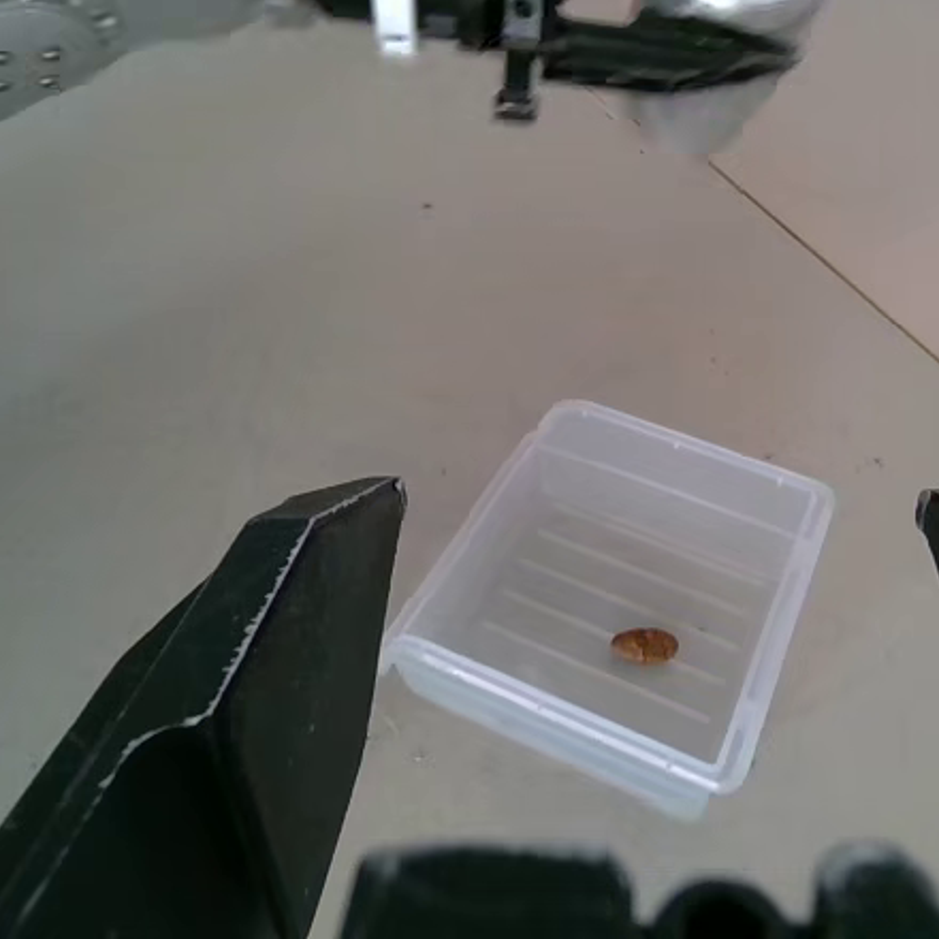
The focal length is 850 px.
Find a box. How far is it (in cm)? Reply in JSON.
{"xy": [617, 523], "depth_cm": 30.0}
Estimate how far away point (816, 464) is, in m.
0.33
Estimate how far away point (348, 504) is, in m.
0.08
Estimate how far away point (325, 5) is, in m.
0.25
